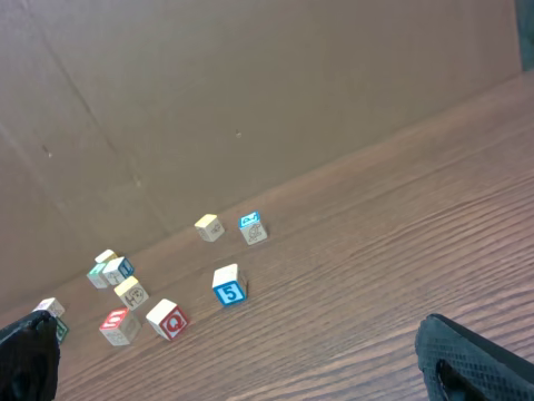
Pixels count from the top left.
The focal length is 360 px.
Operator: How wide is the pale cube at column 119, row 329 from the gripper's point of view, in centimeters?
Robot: 4.2 cm
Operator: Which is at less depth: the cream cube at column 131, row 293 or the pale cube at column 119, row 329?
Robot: the pale cube
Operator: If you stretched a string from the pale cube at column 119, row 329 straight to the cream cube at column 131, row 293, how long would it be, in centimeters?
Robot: 7.1 cm
